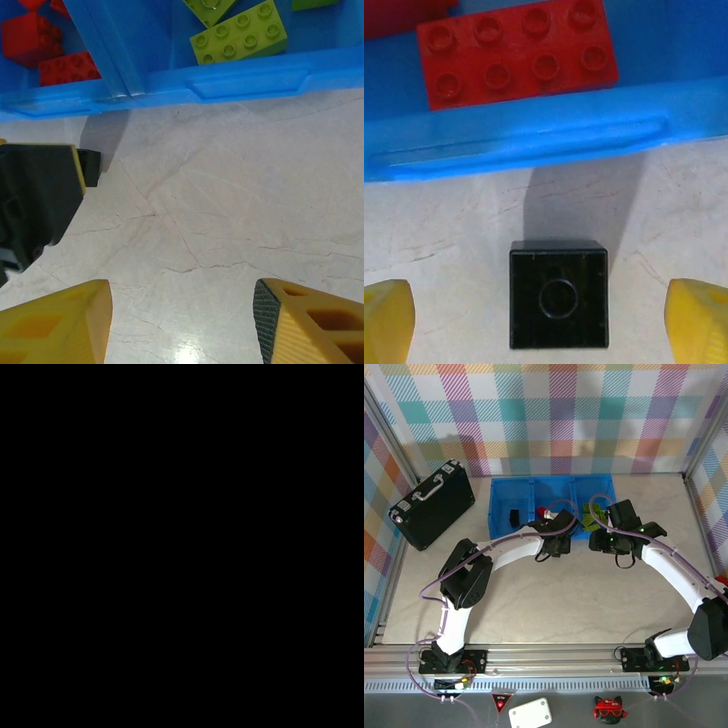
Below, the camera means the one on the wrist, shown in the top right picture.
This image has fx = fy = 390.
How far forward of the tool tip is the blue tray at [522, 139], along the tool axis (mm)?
21 mm.
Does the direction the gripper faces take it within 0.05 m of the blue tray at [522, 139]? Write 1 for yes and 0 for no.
1
